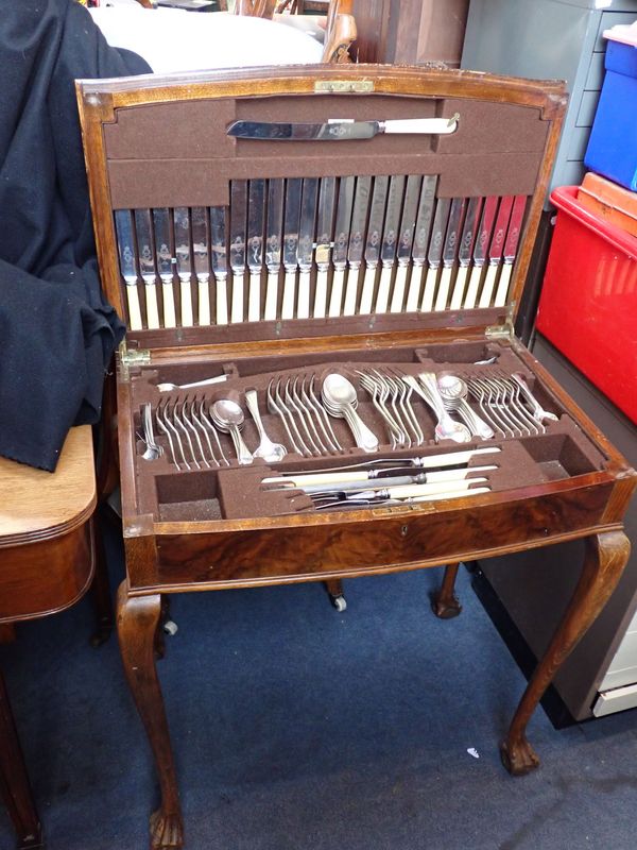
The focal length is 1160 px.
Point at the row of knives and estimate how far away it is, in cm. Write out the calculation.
Location: (319, 252)
Endpoints: (121, 265), (516, 239)
Size in the image = √((516 − 121)² + (265 − 239)²) = 396 px
Real size ≈ 60.6 cm
Distance = focal length × real size / size in the image = 1160 × 60.6 / 396 = 177.5 cm
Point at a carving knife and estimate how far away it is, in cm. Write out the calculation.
Location: (339, 130)
Endpoints: (226, 132), (455, 125)
Size in the image = √((455 − 226)² + (132 − 125)²) = 229 px
Real size ≈ 32.7 cm
Distance = focal length × real size / size in the image = 1160 × 32.7 / 229 = 165.6 cm
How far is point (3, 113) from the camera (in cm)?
164.9
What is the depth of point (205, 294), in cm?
176.5
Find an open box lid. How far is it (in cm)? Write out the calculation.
Location: (205, 167)
Endpoints: (90, 167), (549, 163)
Size in the image = √((549 − 90)² + (167 − 163)²) = 459 px
Real size ≈ 65.7 cm
Distance = focal length × real size / size in the image = 1160 × 65.7 / 459 = 166.0 cm
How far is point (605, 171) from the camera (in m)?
1.805
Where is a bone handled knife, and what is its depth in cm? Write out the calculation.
Location: (255, 245)
Endpoints: (254, 321), (257, 180)
Size in the image = √((257 − 254)² + (321 − 180)²) = 141 px
Real size ≈ 21.2 cm
Distance = focal length × real size / size in the image = 1160 × 21.2 / 141 = 174.4 cm
